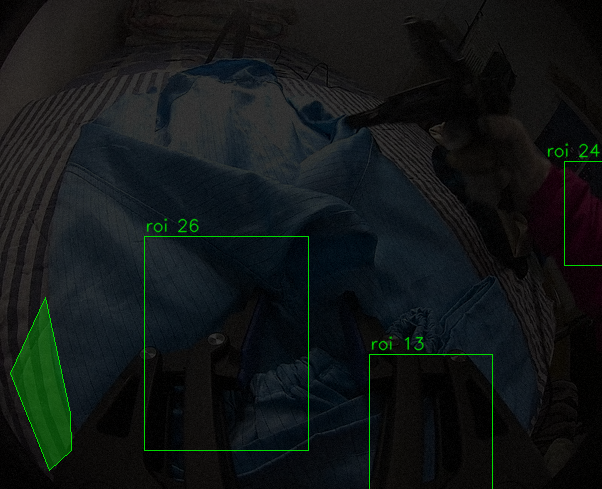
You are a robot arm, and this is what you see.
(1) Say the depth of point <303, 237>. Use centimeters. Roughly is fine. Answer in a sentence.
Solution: It's 11 cm away.
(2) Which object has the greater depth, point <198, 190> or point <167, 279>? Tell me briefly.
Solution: Looks like point <198, 190>.
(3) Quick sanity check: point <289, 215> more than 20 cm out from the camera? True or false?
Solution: False.
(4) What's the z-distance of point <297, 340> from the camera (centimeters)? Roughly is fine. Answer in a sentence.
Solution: It's 11 cm away.
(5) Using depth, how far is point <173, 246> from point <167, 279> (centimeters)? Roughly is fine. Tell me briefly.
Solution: About 2 cm, straight-line.
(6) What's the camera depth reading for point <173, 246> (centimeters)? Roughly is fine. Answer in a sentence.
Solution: The depth is 11 cm.
